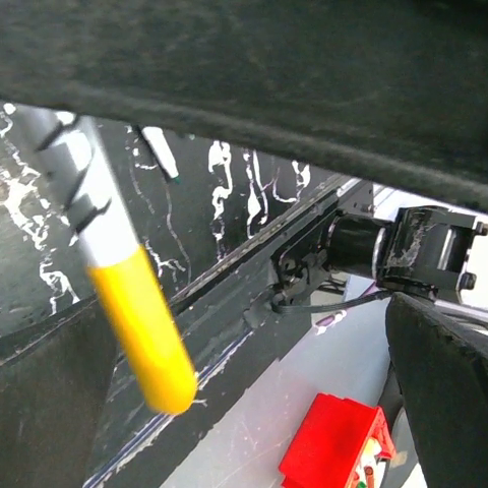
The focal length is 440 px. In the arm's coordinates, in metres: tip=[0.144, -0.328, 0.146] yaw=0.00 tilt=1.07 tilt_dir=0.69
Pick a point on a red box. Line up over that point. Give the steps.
Red box: at (333, 447)
Spot straight below the gripper: (44, 243)
Error right in the image: about 0.265 m
Error up in the image: about -0.286 m
Image right, in the arm's axes = (cos(yaw), sin(yaw)) = (cos(0.00), sin(0.00)) = (1.000, 0.000)
Image up, in the arm's axes = (-sin(yaw), cos(yaw)) = (0.000, 1.000)
Move = error right * image right + error up * image up = 0.265 * (1.000, 0.000) + (-0.286) * (0.000, 1.000) = (0.265, -0.286) m
New position = tip + move = (0.144, -0.328) + (0.265, -0.286) = (0.409, -0.614) m
Distance to move = sqrt(0.265^2 + (-0.286)^2) = 0.390 m
Lined up already (within 0.02 m)? 0.390 >= 0.02, so no
